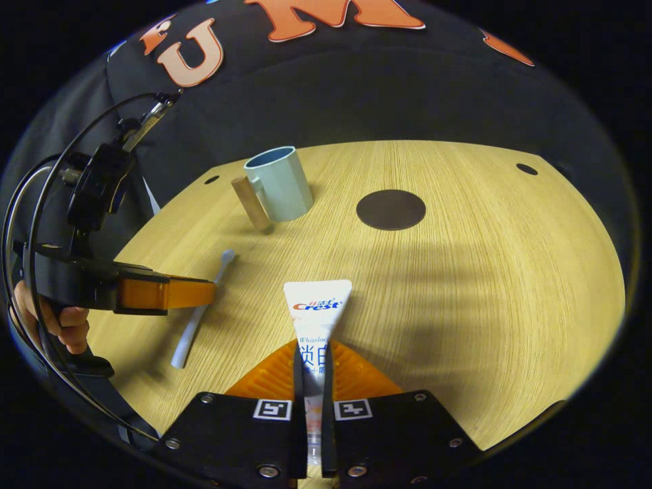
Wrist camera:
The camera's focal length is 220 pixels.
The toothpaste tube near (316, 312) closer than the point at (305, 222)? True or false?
true
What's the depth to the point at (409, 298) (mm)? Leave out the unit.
181
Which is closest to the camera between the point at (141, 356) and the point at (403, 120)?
point at (141, 356)
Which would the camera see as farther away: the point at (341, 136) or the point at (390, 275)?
point at (341, 136)
